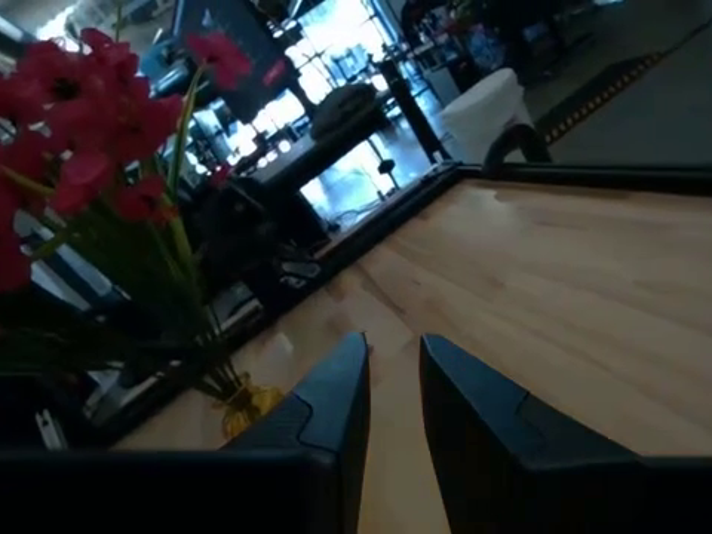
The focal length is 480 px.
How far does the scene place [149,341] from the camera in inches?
11.56

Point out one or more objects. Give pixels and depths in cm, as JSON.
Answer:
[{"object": "red flowers", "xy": [21, 149], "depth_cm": 17.5}]

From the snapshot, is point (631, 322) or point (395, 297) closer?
point (631, 322)

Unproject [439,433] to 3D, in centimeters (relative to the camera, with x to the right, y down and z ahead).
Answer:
(1.5, 3.0, 8.7)

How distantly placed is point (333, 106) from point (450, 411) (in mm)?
1224

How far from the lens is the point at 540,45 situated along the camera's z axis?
14.970 feet

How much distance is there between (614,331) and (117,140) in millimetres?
332

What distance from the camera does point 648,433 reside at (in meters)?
0.267

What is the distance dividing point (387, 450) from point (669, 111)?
281.8 centimetres

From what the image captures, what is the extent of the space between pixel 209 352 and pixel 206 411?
350mm

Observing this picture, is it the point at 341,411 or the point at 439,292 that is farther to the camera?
the point at 439,292

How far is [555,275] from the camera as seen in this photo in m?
0.437

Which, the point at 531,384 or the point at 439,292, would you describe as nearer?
the point at 531,384

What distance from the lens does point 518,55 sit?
456.1 cm

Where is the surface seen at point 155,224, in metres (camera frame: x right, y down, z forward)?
(-0.103, -0.021, 0.244)

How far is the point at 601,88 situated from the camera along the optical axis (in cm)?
330.0

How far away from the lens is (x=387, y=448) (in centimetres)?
37.7

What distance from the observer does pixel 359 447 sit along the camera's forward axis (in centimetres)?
7.5
